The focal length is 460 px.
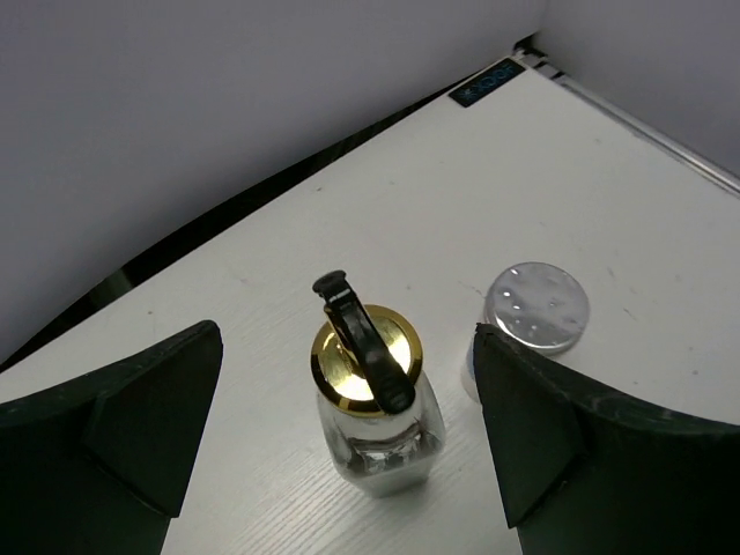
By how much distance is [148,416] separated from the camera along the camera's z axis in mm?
101

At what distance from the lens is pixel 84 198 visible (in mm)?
409

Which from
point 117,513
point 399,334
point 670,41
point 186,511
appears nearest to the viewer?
point 117,513

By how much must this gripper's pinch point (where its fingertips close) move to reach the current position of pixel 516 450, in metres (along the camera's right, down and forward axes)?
(0.042, 0.023, -0.044)

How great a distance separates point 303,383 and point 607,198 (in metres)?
0.363

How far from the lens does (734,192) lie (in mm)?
486

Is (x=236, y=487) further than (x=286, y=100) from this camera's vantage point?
No

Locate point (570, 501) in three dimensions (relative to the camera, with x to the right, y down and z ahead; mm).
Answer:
(37, 38, 79)

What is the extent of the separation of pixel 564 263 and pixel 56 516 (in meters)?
0.448

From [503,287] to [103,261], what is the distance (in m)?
0.412

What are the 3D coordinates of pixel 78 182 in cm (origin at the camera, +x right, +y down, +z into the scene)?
(-24.9, -8.8, 39.4)

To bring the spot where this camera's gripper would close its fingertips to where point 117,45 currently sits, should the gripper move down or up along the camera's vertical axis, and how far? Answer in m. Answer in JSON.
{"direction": "up", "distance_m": 0.194}

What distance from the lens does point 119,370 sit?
0.099m

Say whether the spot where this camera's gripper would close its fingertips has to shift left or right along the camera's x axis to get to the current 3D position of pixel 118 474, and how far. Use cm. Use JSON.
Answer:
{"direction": "left", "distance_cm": 4.3}

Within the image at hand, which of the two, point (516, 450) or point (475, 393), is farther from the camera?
point (475, 393)

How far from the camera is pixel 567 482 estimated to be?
80 millimetres

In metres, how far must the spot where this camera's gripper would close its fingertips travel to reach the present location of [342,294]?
0.041

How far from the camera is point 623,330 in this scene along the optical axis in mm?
405

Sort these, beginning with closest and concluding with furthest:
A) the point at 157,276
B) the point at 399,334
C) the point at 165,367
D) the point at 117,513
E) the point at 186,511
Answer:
the point at 117,513
the point at 165,367
the point at 399,334
the point at 186,511
the point at 157,276

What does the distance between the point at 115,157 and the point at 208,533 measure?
1.075 ft

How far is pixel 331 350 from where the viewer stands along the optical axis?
14.1cm

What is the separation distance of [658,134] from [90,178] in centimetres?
62.4

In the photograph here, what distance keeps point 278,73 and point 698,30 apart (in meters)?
0.440

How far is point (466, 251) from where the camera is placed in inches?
17.95

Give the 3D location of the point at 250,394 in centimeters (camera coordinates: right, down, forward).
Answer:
(-9.9, 10.1, 40.5)

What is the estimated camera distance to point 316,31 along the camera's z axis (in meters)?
0.431

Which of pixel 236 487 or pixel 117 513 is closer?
pixel 117 513
